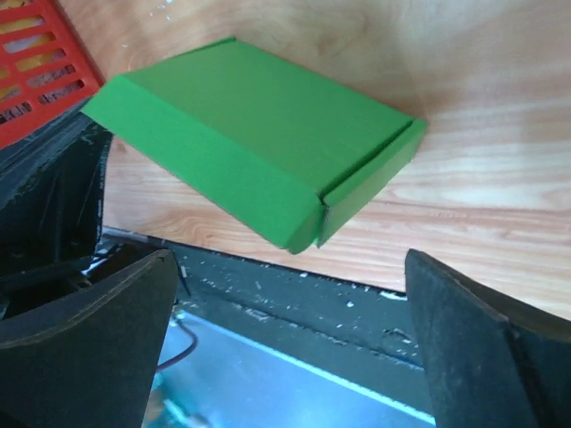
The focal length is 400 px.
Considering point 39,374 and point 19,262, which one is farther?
point 19,262

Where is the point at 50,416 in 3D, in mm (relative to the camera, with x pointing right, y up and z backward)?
(-43, -37, -73)

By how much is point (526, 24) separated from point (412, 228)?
11.6 centimetres

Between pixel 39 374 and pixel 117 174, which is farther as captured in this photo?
pixel 117 174

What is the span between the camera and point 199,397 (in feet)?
2.48

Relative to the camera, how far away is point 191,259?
17.48 inches

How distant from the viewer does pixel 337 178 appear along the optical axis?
153 mm

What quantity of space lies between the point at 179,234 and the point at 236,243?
9.9 centimetres

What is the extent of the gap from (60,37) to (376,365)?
375 millimetres

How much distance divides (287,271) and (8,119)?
24.4 cm

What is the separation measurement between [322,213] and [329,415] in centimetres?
35.6

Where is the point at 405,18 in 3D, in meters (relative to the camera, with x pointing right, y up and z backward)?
(0.051, 0.084, -0.169)

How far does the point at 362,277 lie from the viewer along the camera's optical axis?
27.9 centimetres

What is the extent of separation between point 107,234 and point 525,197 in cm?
55.4

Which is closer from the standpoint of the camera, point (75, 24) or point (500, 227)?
point (500, 227)

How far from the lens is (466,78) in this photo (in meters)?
0.17

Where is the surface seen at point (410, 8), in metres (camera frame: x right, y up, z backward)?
(0.052, 0.086, -0.165)

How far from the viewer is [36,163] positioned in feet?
0.57

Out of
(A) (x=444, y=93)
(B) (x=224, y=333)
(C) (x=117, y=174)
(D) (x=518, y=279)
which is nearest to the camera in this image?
(A) (x=444, y=93)

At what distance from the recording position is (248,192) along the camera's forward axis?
15.3cm

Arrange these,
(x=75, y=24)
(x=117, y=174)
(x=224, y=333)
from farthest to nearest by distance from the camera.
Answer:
(x=224, y=333) → (x=117, y=174) → (x=75, y=24)

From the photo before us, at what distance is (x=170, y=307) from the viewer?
13.8 cm

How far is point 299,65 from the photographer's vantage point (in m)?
0.22
